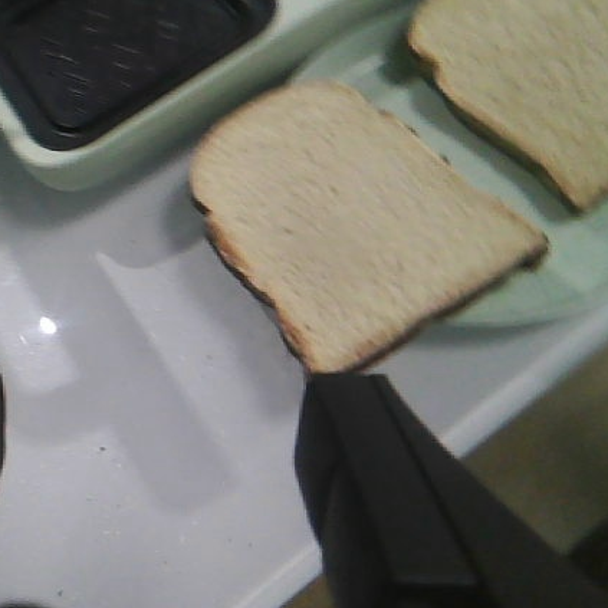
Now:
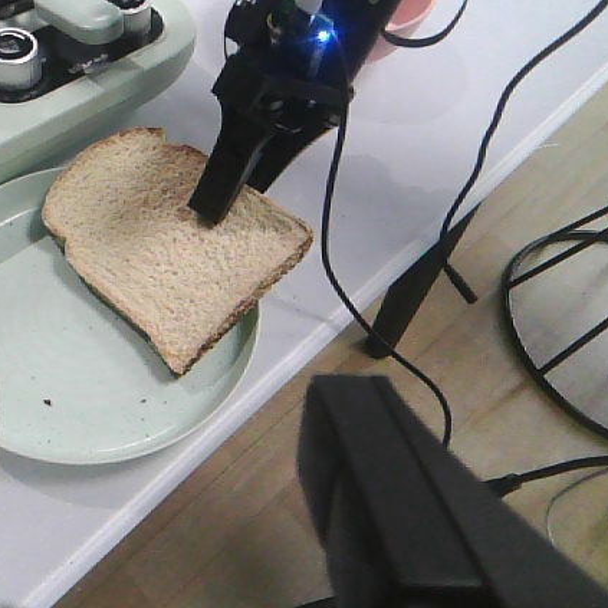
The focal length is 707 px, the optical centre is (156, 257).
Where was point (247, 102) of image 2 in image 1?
out of view
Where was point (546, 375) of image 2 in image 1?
out of view
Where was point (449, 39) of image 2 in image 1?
out of view
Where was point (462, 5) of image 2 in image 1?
out of view
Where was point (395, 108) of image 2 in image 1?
out of view
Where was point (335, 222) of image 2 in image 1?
out of view
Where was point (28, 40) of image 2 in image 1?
out of view
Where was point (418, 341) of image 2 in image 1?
out of view
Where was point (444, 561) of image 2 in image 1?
on the gripper
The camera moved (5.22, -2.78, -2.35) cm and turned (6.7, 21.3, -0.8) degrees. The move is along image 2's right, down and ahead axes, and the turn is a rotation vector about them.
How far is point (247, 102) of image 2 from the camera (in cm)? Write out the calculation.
Match in image 1: out of view, so can't triangulate
Depth ≈ 31.2 cm
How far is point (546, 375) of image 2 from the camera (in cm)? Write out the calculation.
Match in image 1: out of view, so can't triangulate
Depth ≈ 128.6 cm
